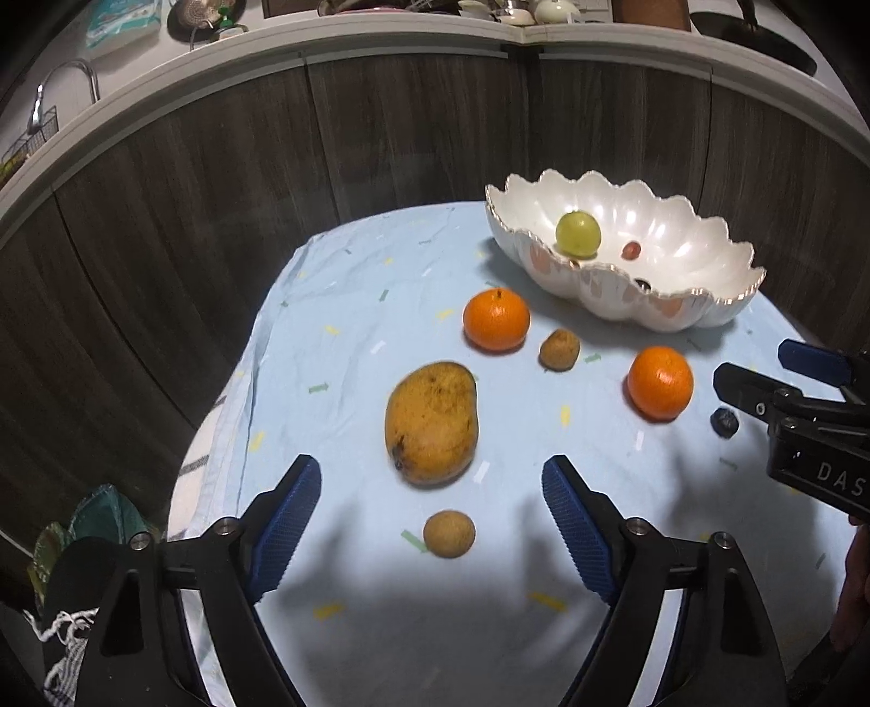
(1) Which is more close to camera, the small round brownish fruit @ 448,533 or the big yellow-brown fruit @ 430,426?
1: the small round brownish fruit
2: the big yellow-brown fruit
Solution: 1
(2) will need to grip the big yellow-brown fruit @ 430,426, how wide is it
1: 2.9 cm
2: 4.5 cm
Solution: 2
